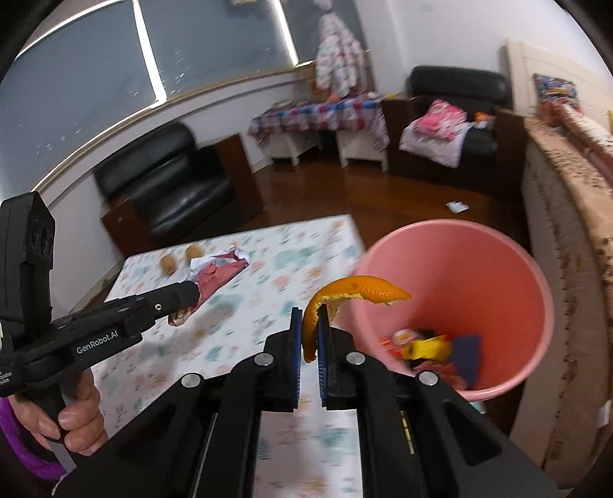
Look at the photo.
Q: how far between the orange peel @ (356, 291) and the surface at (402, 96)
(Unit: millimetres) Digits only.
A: 1744
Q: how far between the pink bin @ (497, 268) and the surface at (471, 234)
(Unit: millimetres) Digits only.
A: 59
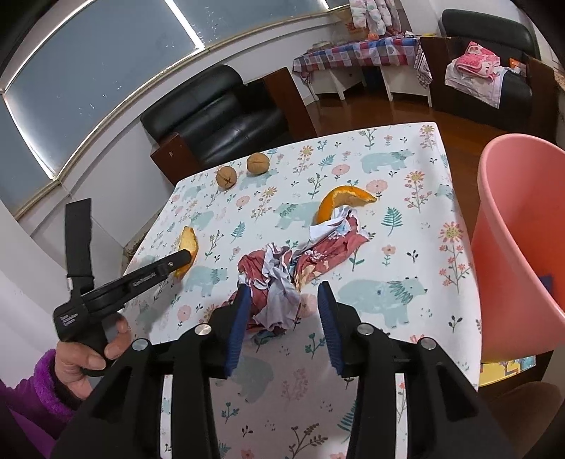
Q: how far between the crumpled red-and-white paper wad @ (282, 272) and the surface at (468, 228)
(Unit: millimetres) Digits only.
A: 772
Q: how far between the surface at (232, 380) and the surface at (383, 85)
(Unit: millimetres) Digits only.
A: 2345
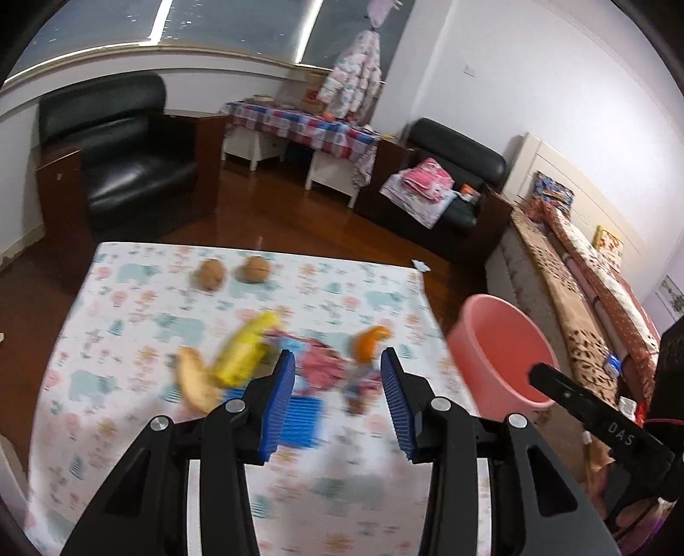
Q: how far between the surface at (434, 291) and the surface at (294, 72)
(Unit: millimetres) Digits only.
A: 2386
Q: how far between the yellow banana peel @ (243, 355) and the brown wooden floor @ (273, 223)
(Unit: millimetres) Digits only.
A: 1266
